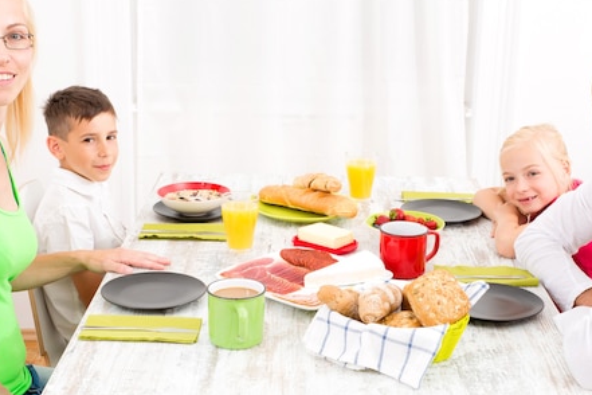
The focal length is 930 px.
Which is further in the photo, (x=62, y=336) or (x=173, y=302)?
(x=62, y=336)

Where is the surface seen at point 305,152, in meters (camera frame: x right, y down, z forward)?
(0.04, -0.17, 3.49)

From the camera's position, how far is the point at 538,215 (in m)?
2.16

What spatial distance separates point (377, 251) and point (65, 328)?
2.52 ft

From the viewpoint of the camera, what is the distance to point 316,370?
4.78 ft

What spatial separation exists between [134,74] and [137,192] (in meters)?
0.43

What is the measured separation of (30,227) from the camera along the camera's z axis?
1.85 meters

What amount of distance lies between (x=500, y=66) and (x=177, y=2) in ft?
3.91

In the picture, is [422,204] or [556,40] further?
[556,40]

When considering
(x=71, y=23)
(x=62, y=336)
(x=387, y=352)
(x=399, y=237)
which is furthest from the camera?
(x=71, y=23)

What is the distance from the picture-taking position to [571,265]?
74.3 inches

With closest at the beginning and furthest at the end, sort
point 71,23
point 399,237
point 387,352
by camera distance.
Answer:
point 387,352
point 399,237
point 71,23

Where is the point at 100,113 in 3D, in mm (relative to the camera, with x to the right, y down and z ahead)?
(-506, -217, 2414)

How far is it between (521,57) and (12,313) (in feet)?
7.39

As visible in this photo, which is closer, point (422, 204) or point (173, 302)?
point (173, 302)

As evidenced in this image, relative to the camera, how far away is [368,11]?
3.36m

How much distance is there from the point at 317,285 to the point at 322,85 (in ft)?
5.75

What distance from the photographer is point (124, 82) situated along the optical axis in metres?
3.34

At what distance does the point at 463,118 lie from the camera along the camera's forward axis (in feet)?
11.4

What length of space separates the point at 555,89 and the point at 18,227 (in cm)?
229

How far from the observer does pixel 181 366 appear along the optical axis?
4.81ft

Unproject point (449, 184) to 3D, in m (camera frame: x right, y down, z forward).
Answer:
(0.44, -0.04, 2.66)

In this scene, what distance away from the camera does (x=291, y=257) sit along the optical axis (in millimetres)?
1897
